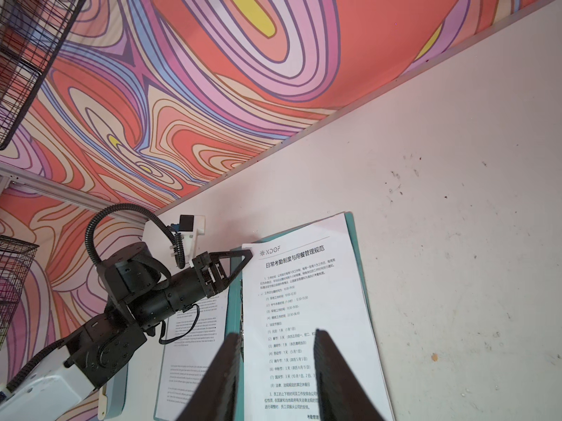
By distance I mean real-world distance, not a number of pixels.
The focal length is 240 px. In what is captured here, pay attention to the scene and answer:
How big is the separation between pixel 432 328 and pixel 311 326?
6.26 inches

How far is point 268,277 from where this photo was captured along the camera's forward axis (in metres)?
0.44

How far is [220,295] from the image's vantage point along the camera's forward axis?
500 mm

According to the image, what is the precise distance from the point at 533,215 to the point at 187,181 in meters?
0.71

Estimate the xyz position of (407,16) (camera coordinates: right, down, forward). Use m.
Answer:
(0.189, -0.273, 0.363)

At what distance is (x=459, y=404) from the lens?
0.817ft

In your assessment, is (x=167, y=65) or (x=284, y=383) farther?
(x=167, y=65)

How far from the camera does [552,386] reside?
22.1 centimetres

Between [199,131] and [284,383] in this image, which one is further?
[199,131]

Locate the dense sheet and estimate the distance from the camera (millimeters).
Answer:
(190,346), 502 millimeters

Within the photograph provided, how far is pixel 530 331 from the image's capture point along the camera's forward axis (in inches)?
9.41

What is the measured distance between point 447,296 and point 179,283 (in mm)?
376

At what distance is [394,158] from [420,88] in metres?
0.12

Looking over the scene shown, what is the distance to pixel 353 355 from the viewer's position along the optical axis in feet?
1.04

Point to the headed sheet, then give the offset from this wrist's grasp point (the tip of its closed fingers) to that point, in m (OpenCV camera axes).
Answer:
(306,291), offset (0.045, 0.073, 0.293)

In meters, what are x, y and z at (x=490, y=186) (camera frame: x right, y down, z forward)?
(0.251, -0.028, 0.295)

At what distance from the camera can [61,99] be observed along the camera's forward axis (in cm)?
46.6

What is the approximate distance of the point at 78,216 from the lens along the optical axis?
733 millimetres

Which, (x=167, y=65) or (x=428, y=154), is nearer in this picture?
(x=428, y=154)
